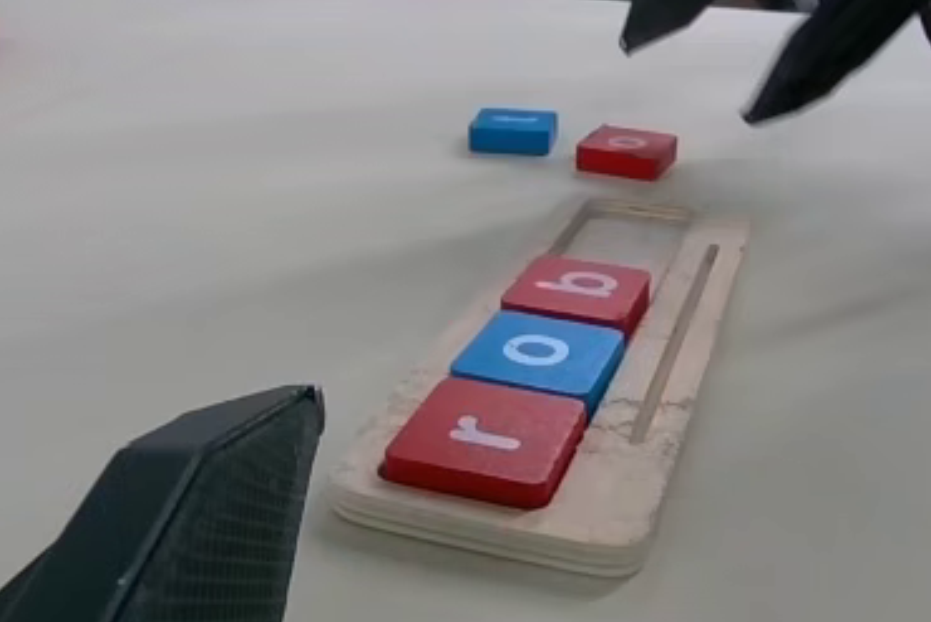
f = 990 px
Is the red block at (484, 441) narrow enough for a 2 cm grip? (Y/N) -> N
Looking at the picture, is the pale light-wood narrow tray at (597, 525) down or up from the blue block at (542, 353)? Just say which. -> down
